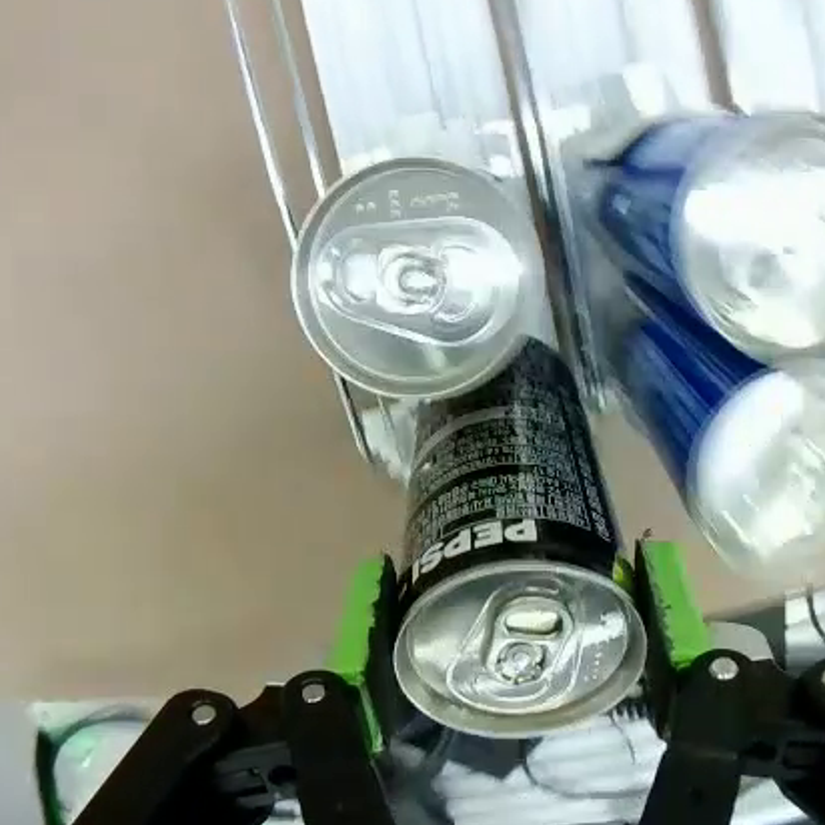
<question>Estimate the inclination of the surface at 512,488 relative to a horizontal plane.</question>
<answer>approximately 83 deg</answer>
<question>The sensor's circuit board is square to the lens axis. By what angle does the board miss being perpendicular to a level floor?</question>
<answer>approximately 67 deg</answer>
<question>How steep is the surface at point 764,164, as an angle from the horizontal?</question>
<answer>approximately 13 deg</answer>
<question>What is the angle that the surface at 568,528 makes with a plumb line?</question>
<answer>approximately 3 deg</answer>
